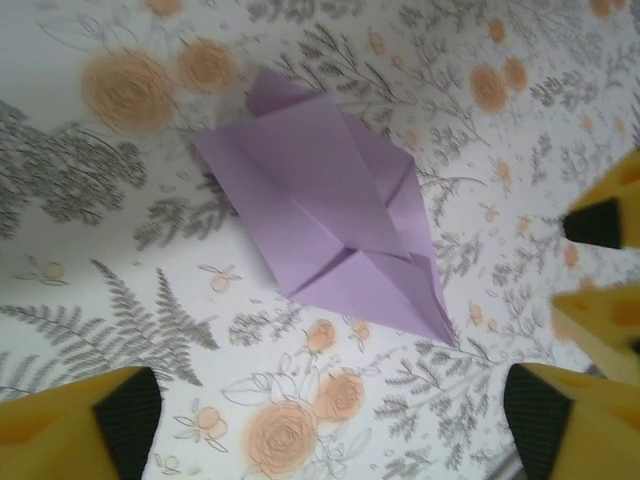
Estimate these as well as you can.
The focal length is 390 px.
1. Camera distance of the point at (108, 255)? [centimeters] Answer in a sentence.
Looking through the camera, the point at (108, 255) is about 18.0 cm away.
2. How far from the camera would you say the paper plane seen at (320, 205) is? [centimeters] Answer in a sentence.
From where the picture was taken, the paper plane seen at (320, 205) is about 22.2 cm away.
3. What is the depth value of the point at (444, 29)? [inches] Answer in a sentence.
Looking through the camera, the point at (444, 29) is about 11.5 in away.
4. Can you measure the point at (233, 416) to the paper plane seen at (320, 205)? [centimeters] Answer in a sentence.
The distance of the point at (233, 416) from the paper plane seen at (320, 205) is about 12.1 cm.
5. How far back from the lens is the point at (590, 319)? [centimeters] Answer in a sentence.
Looking through the camera, the point at (590, 319) is about 12.2 cm away.
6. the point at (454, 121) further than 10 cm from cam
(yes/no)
Yes
